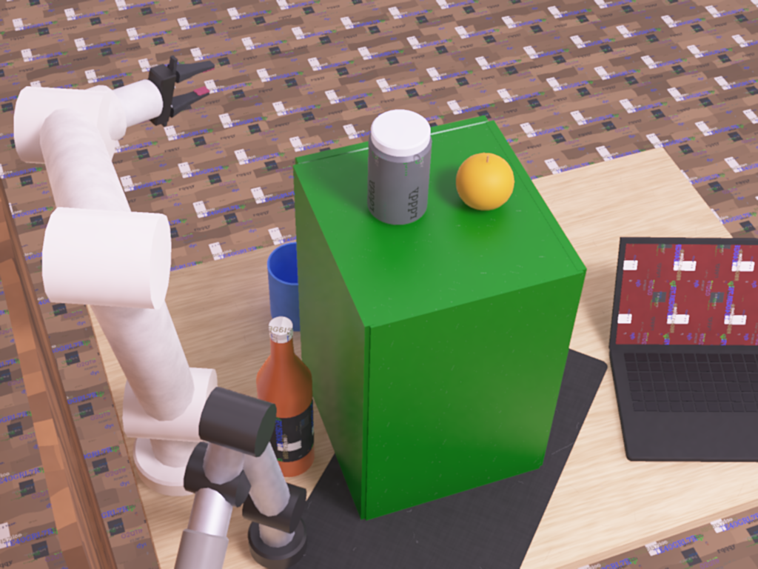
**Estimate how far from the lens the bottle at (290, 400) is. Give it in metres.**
The bottle at (290, 400) has a depth from the camera of 1.59 m.

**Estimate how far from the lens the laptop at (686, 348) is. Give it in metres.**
The laptop at (686, 348) has a depth from the camera of 1.89 m.

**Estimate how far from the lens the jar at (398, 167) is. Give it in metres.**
The jar at (398, 167) has a depth from the camera of 1.39 m.

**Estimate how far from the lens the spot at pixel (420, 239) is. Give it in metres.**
The spot at pixel (420, 239) has a depth from the camera of 1.46 m.

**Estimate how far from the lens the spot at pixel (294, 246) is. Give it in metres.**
The spot at pixel (294, 246) has a depth from the camera of 1.89 m.

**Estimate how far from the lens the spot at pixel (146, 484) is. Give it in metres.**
The spot at pixel (146, 484) has a depth from the camera of 1.71 m.

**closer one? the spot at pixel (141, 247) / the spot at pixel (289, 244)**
From the camera's viewpoint, the closer of the spot at pixel (141, 247) and the spot at pixel (289, 244) is the spot at pixel (141, 247).

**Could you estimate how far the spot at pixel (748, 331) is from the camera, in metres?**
The camera sees the spot at pixel (748, 331) at a depth of 1.88 m.

